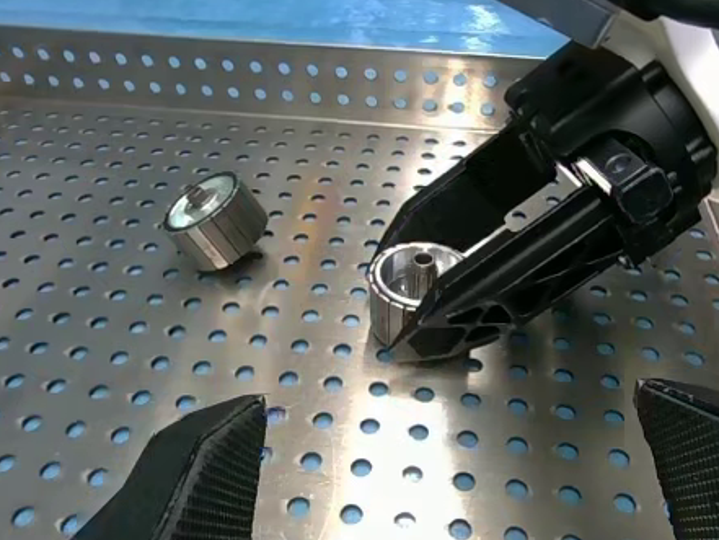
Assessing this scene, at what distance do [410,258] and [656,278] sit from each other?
103 millimetres

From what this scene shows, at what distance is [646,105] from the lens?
172mm

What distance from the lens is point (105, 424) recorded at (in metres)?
0.205

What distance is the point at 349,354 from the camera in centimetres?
22.4

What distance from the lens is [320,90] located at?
0.342 m

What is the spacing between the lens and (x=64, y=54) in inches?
13.68

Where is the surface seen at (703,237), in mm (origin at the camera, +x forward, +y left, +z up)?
(269, -147, 14)

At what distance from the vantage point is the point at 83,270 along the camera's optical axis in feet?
0.854

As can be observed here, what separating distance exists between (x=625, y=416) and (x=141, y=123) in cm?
28.0

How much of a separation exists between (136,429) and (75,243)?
105 mm

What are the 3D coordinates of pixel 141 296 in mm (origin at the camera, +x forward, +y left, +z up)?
(248, 82, -10)

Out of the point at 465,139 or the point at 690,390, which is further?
the point at 465,139

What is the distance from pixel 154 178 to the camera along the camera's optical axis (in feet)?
1.013

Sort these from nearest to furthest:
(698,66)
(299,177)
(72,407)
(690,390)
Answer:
(690,390), (698,66), (72,407), (299,177)

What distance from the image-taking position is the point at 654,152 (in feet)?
0.562

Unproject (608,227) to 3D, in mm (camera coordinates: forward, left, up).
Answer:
(180, -71, 12)

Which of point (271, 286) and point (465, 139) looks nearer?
point (271, 286)

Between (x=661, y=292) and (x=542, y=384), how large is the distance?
2.75 inches

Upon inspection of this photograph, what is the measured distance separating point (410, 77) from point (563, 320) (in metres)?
0.158

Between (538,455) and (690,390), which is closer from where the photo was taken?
(690,390)

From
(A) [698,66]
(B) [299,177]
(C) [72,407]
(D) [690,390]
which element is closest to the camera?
(D) [690,390]

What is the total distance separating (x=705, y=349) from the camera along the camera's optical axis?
22.0 cm

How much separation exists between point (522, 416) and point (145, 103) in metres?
0.269
